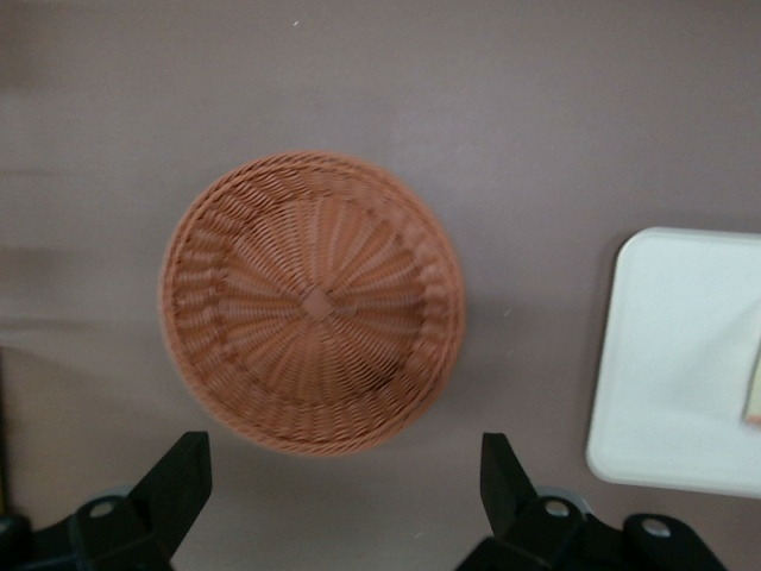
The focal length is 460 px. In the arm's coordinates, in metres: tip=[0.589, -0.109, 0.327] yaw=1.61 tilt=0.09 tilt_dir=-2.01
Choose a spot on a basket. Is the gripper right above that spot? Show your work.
Basket: pixel (313, 294)
Spot straight below the gripper: (395, 305)
Gap right in the picture ≈ -0.085 m
Gap up in the picture ≈ 0.012 m
Picture right, in the arm's axes = (cos(yaw), sin(yaw)) = (cos(1.61), sin(1.61)) = (-0.039, 0.999)
Picture up, in the arm's axes = (-sin(yaw), cos(yaw)) = (-0.999, -0.039)
Move = gap right × picture right + gap up × picture up = -0.085 × (-0.039, 0.999) + 0.012 × (-0.999, -0.039) = (-0.009, -0.085) m
Target = tip + move = (0.589, -0.109) + (-0.009, -0.085) = (0.580, -0.194) m
Length of the move = √((-0.009)² + (-0.085)²) = 0.085 m
Lined up (within 0.02 m)? 0.085 ≥ 0.02, so no
